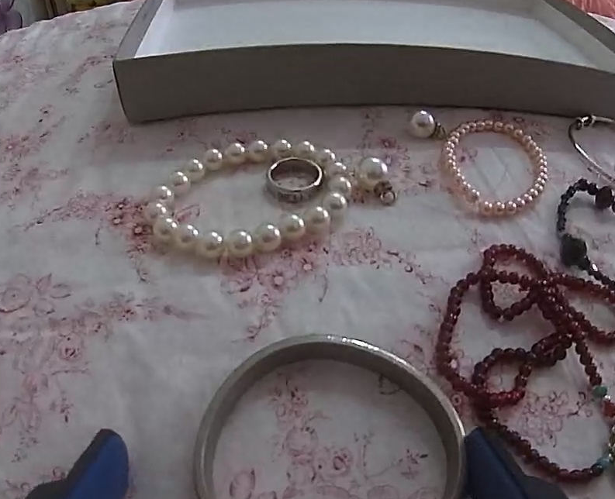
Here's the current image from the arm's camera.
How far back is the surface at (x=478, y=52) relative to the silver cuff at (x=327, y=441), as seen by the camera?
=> About 8.9 cm.
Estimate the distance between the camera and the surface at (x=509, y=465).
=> The depth is 9.0 cm.
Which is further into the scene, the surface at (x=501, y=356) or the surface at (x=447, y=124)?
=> That's the surface at (x=447, y=124).
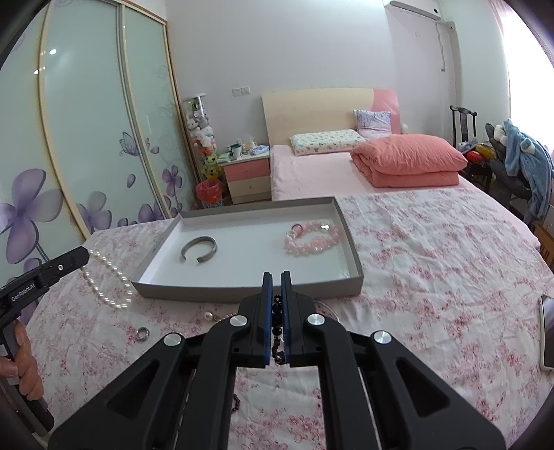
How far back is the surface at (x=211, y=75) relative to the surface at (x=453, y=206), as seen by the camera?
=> About 139.3 cm.
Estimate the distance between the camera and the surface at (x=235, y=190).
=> The depth is 209.3 cm.
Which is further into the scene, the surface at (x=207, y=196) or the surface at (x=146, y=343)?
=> That's the surface at (x=207, y=196).
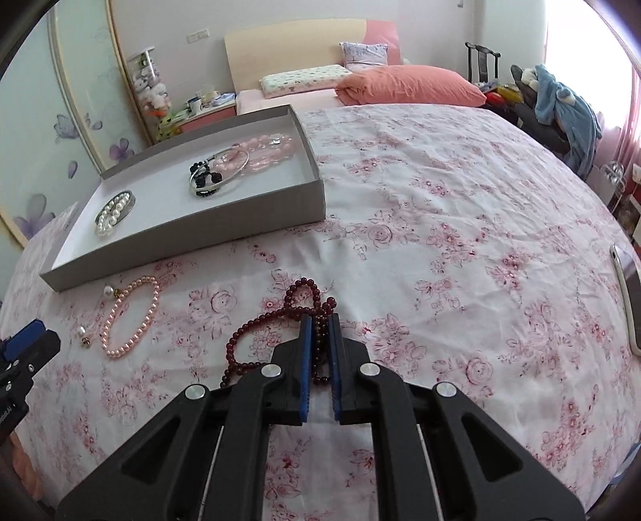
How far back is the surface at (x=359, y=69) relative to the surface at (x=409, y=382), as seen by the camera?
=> About 141.5 cm.
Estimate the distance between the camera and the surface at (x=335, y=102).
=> The depth is 121.7 cm.
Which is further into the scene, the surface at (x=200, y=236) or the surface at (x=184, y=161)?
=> That's the surface at (x=184, y=161).
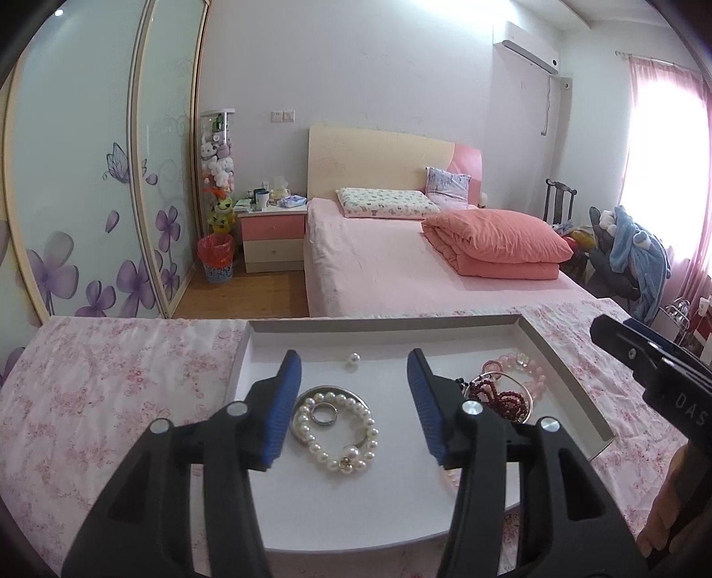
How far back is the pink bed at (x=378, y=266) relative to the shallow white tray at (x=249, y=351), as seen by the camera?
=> About 90.4 cm.
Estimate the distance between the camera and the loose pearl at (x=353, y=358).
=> The depth is 26.2 cm.
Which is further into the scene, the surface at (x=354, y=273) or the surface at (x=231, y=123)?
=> That's the surface at (x=231, y=123).
